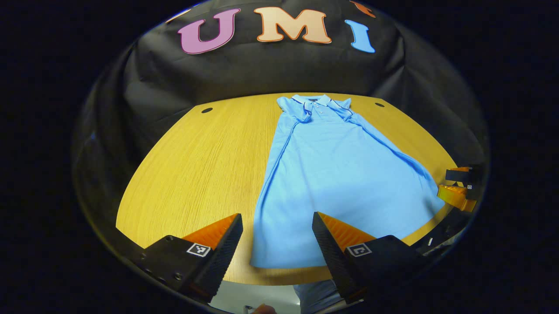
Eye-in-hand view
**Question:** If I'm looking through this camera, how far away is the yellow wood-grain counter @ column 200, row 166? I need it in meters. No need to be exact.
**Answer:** I'd say 0.26 meters.

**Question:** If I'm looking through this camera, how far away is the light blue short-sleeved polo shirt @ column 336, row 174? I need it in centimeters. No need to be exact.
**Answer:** 23 centimeters.

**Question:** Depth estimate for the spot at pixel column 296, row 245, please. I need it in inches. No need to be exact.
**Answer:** About 6 inches.

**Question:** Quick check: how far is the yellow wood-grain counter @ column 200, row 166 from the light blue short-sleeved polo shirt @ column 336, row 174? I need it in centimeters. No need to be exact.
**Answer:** ~27 centimeters

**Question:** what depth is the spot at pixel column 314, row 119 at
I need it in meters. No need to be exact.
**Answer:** About 0.38 meters.

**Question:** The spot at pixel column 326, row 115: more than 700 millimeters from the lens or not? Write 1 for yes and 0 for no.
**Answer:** 0

